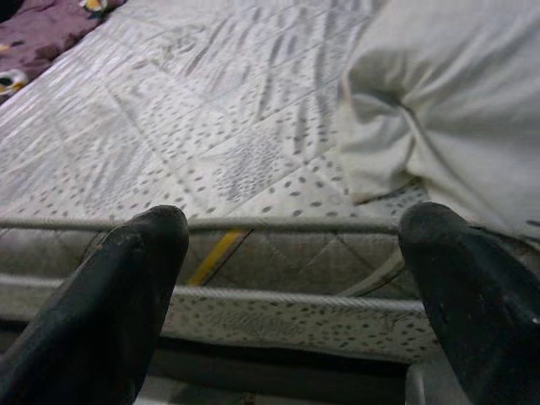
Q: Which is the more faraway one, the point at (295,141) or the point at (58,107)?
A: the point at (58,107)
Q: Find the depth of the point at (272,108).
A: approx. 409 millimeters
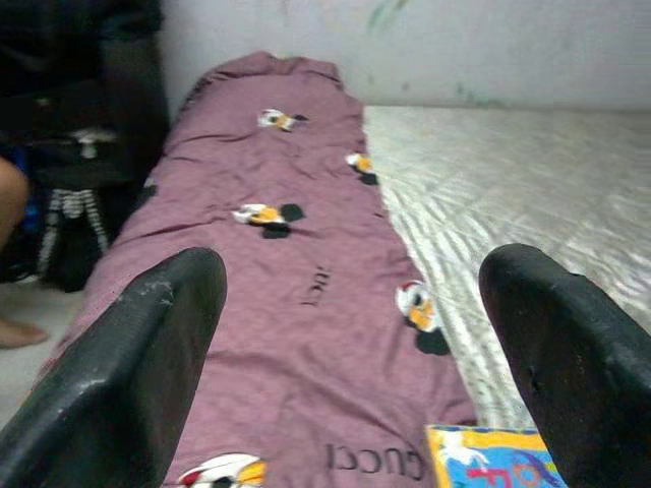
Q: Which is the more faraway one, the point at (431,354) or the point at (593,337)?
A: the point at (431,354)
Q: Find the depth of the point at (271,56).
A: approx. 1237 millimeters
